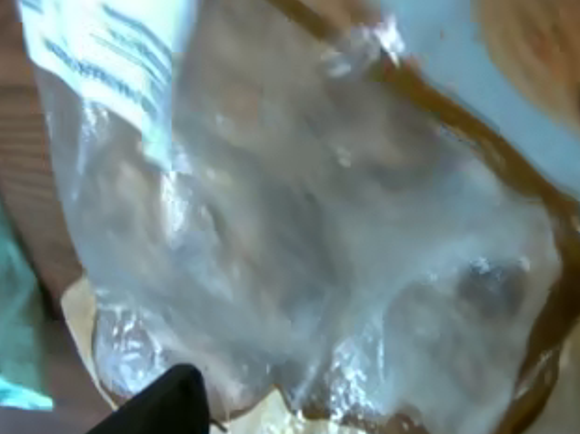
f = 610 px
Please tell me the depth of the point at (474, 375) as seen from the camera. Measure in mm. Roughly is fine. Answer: 103
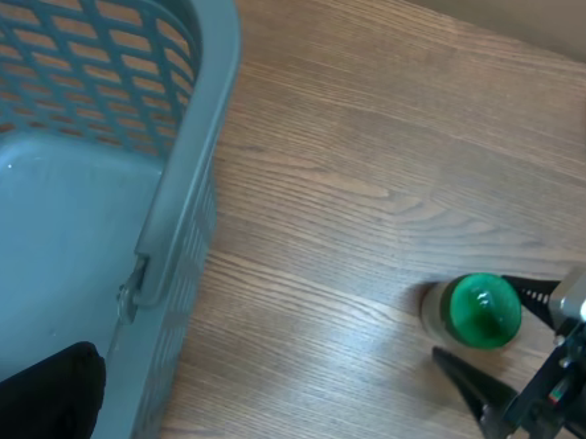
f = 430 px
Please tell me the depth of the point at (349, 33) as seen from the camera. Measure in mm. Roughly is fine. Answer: 520
